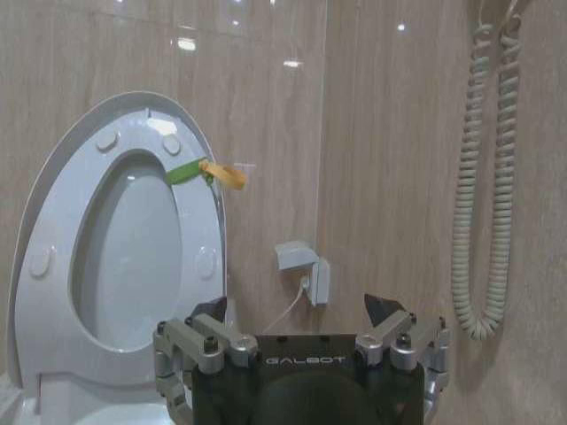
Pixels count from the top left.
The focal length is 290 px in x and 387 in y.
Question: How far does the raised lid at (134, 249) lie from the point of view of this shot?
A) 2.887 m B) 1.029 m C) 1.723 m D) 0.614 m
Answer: D

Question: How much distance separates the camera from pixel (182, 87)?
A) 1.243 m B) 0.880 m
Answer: B

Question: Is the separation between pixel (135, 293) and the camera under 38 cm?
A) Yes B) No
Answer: B

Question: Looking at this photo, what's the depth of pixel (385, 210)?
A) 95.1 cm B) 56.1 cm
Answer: B

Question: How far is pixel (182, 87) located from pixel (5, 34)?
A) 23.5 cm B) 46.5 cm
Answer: B

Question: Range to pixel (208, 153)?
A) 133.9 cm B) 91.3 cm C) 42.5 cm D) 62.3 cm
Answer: D

